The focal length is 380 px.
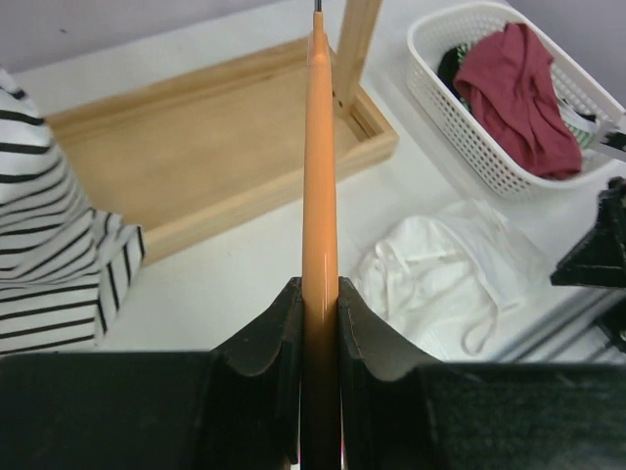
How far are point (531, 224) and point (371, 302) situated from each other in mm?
294

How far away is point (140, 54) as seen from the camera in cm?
63.3

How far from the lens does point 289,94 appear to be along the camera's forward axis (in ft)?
2.034

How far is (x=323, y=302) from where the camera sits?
115 mm

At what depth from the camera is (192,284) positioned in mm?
480

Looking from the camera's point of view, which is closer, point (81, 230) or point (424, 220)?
point (81, 230)

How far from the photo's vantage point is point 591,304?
52.6 cm

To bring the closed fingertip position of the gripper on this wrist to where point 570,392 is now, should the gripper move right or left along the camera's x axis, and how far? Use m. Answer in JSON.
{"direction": "right", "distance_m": 0.020}

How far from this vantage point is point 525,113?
1.897ft

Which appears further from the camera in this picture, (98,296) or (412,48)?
(412,48)

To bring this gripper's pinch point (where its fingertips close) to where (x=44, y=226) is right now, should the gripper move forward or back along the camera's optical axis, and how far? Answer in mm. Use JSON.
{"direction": "forward", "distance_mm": 145}

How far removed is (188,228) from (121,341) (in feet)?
0.497

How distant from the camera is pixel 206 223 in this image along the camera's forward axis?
474mm

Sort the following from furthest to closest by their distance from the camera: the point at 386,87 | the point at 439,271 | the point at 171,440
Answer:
the point at 386,87 → the point at 439,271 → the point at 171,440

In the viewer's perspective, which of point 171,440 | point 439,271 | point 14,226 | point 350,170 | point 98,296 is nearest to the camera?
point 171,440

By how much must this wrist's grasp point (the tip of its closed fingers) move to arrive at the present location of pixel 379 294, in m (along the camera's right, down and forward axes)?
(0.073, 0.052, 0.316)

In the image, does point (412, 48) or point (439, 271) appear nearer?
point (439, 271)

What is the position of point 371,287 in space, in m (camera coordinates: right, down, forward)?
(0.065, 0.063, 0.465)

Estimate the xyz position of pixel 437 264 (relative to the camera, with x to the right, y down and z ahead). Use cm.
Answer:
(15.6, 3.8, 49.8)

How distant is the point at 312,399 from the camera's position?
0.103 meters

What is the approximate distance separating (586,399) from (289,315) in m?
0.077

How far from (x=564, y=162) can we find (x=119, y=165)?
636 millimetres

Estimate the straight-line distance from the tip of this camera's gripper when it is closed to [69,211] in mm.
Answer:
265

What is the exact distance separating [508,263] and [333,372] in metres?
0.468

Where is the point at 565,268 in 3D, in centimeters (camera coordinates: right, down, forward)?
(27.4, 3.6, 41.7)

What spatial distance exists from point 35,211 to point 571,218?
2.190ft

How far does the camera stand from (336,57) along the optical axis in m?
0.545
